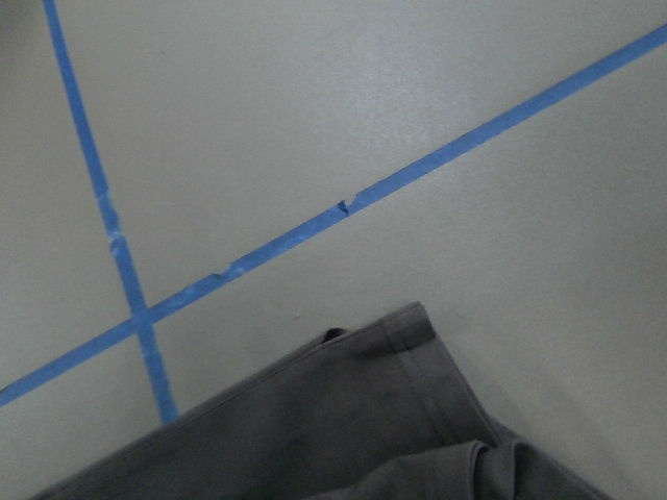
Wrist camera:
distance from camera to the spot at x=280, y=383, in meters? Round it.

About 0.23 m.

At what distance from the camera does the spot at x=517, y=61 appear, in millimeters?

About 276 mm.

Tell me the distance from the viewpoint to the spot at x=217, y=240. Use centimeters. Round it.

About 28 cm.

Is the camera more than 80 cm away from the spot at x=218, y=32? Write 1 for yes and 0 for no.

0

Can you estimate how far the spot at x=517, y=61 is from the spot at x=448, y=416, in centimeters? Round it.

About 20 cm.

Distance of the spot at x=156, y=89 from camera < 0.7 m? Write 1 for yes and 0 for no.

1

